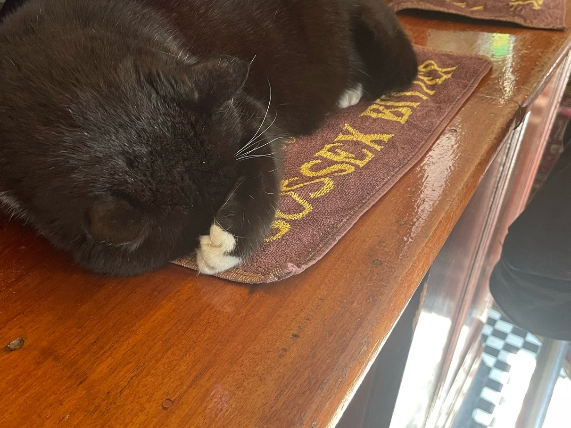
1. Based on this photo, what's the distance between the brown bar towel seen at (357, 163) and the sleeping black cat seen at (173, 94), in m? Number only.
0.180
